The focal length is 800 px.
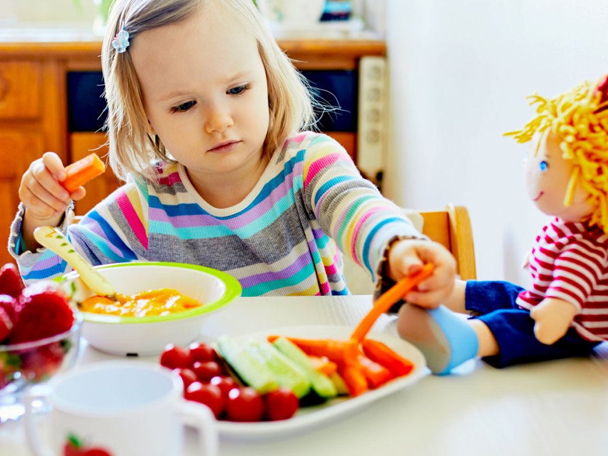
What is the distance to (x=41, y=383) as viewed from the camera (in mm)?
602

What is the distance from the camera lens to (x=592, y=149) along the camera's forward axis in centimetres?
68

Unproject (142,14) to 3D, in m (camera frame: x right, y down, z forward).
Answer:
(-0.20, -0.27, 1.01)

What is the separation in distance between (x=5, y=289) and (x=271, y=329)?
245 millimetres

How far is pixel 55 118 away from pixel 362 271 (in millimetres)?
1137

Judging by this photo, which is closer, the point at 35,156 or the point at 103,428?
the point at 103,428

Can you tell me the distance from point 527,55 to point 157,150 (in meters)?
0.54

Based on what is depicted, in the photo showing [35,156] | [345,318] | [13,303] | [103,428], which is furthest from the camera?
[35,156]

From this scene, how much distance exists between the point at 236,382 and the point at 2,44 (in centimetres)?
182

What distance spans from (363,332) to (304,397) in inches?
3.9

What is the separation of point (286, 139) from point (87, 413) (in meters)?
0.73

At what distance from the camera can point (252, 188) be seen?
1.13 meters

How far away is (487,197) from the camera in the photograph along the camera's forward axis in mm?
1258

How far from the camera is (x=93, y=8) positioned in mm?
2879

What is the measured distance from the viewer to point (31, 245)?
3.49 feet

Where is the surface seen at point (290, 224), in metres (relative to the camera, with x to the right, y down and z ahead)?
(-0.02, -0.01, 1.13)

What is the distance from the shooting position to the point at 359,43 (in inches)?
87.8

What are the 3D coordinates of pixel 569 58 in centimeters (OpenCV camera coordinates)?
(30, -19, 89)

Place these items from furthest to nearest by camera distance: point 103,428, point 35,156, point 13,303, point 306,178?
point 35,156, point 306,178, point 13,303, point 103,428

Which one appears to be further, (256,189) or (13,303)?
(256,189)

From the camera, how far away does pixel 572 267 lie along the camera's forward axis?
0.70 meters

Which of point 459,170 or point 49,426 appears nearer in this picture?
point 49,426

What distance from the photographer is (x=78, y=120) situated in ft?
7.39
